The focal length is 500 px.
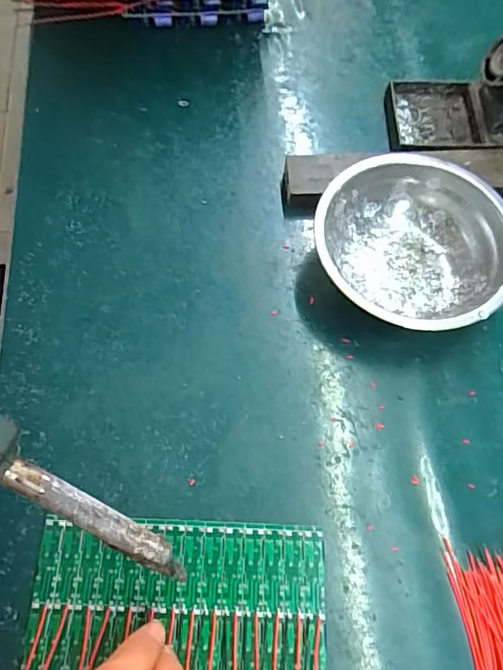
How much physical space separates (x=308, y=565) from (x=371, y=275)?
195 millimetres

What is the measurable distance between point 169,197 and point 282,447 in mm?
201

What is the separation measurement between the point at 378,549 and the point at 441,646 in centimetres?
5.6

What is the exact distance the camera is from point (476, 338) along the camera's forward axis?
1.107ft

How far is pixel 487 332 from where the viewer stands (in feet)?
1.112

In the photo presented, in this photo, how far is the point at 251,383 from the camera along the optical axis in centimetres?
31.6

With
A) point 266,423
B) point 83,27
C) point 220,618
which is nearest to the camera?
point 220,618

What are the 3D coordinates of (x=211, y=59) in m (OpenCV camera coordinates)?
(-0.035, -0.234, 0.439)

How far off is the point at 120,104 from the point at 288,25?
6.78 inches

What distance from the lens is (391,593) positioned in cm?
26.8

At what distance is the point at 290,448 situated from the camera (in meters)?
0.301

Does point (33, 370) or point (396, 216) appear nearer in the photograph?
point (33, 370)

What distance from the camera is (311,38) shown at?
17.68 inches

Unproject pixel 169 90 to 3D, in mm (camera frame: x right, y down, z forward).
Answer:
(-68, -199, 418)

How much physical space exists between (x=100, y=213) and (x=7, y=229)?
903 mm

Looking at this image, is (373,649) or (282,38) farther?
(282,38)

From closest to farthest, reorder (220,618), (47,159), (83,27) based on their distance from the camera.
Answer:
(220,618) → (47,159) → (83,27)

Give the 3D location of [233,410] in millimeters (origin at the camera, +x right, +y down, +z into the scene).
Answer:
(-12, 48, 307)

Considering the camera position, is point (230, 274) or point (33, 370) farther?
point (230, 274)

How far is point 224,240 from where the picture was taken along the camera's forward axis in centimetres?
36.1

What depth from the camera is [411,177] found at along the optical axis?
35.4 centimetres

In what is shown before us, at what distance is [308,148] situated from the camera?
1.300ft

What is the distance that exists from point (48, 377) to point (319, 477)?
18.0cm
